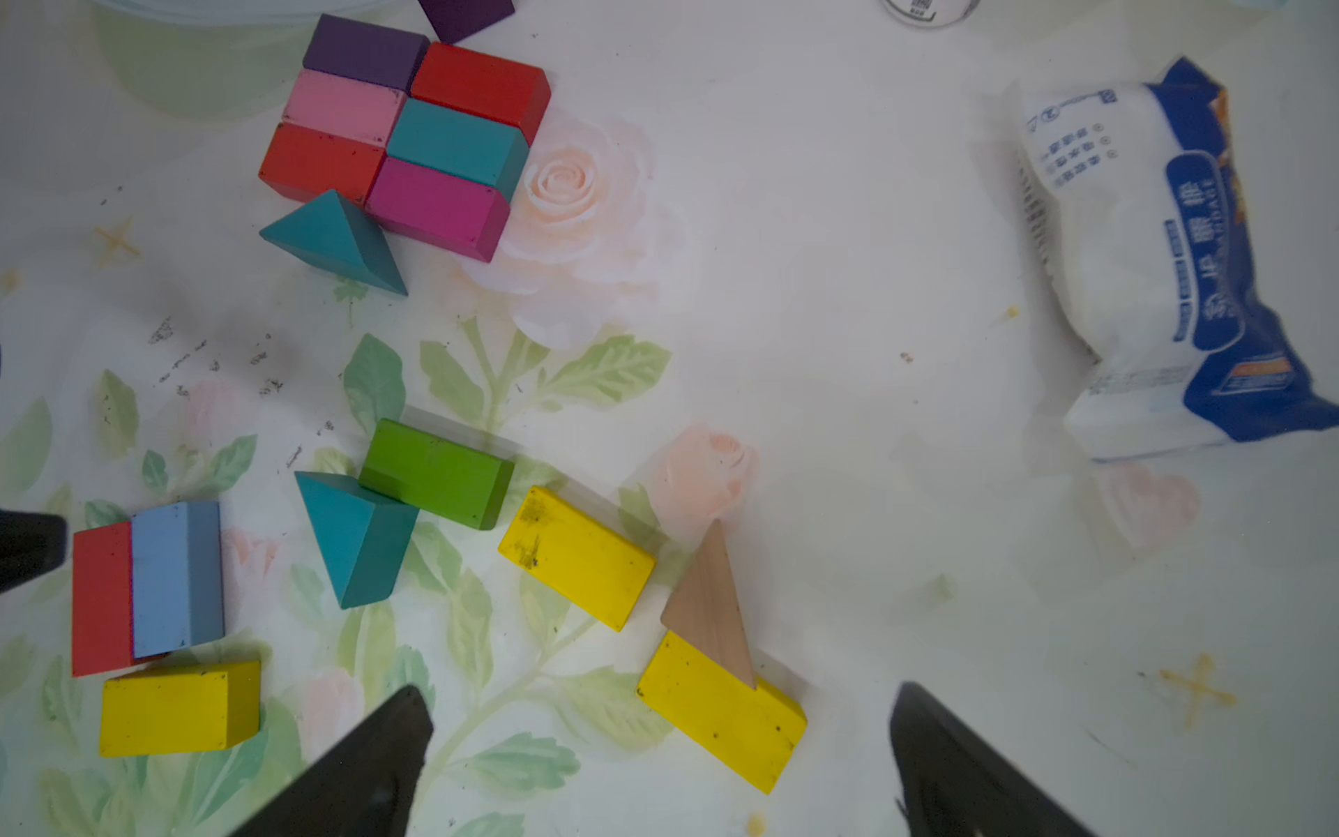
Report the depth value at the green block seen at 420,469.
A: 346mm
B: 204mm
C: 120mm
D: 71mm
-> B: 204mm
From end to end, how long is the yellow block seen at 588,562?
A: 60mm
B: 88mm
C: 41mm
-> A: 60mm
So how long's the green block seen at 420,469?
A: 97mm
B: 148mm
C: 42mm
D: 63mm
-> D: 63mm
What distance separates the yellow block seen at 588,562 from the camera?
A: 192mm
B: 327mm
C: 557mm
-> A: 192mm
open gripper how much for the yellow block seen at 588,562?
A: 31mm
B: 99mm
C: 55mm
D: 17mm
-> A: 31mm
